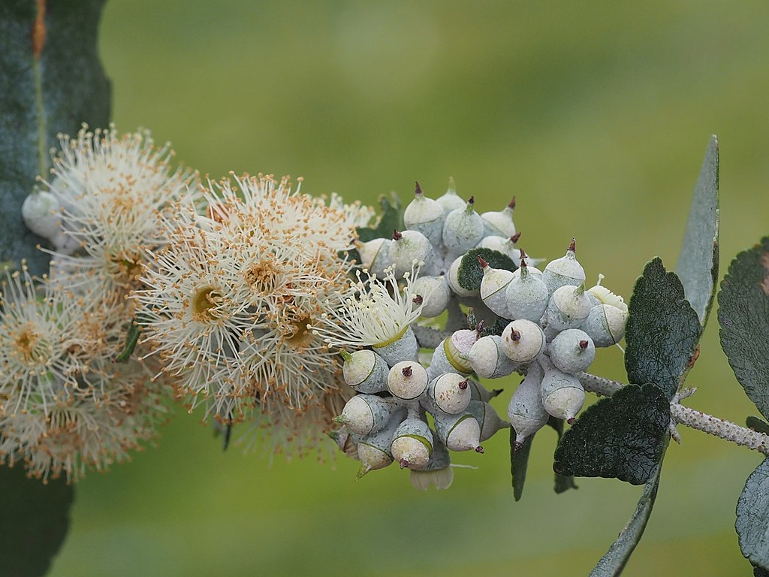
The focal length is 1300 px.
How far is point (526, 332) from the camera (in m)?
0.156
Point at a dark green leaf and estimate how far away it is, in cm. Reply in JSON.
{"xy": [701, 239], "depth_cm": 17.7}
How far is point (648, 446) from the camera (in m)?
0.160
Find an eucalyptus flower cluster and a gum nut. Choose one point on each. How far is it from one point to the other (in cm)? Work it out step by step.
Eucalyptus flower cluster: at (467, 348), depth ≈ 16.3 cm
Gum nut: at (527, 406), depth ≈ 16.0 cm
Offset across the image ≈ 1.0 cm
Depth offset = 16.3 − 16.0 = 0.3 cm
Distance = √(offset across the image² + depth offset²) = √(1.0² + 0.3²) = 1.0 cm
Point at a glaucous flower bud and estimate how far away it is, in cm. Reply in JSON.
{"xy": [424, 217], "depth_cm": 17.5}
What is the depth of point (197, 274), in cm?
17.9
